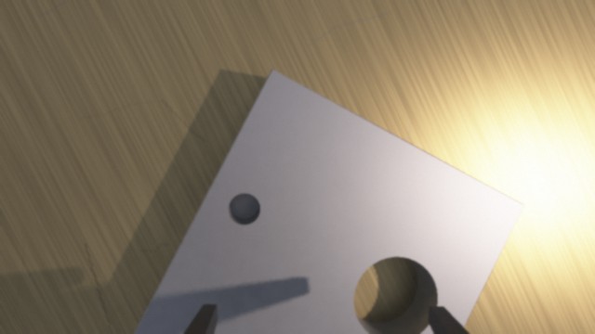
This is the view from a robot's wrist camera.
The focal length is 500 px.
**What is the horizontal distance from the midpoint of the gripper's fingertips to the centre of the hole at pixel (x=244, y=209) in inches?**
1.5

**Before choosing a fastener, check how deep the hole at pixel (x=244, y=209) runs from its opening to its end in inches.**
0.8

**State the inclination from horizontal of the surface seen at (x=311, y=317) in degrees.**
0

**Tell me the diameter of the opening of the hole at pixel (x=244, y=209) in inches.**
0.5

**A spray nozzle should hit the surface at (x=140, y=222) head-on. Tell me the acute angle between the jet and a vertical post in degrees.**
0

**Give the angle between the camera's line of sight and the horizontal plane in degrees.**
84

